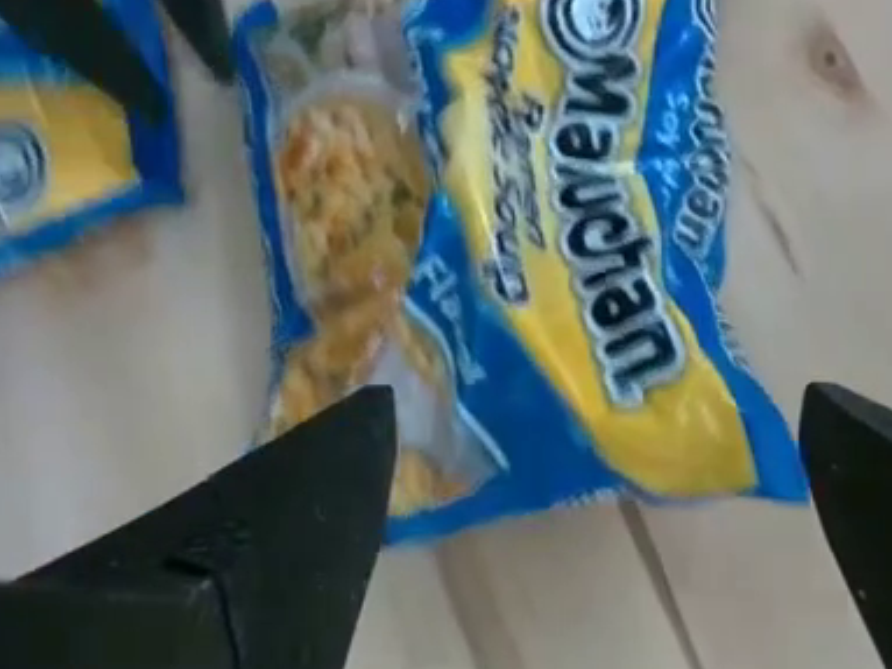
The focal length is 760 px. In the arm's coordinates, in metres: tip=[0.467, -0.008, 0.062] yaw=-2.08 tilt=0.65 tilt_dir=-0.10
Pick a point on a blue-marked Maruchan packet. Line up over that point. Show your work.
Blue-marked Maruchan packet: at (501, 208)
Spot straight below the gripper: (636, 431)
Error right in the image ≈ -0.022 m
Error up in the image ≈ 0.038 m
Image right, in the arm's axes = (cos(yaw), sin(yaw)) = (cos(-2.08), sin(-2.08)) = (-0.487, -0.873)
Image up, in the arm's axes = (-sin(yaw), cos(yaw)) = (0.873, -0.487)
Move = error right * image right + error up * image up = -0.022 * (-0.487, -0.873) + 0.038 * (0.873, -0.487) = (0.044, 0.001) m
Target = tip + move = (0.467, -0.008) + (0.044, 0.001) = (0.511, -0.007) m
Length of the move = sqrt(0.044^2 + 0.001^2) = 0.044 m
Already lined up (within 0.02 m)? 0.044 >= 0.02, so no
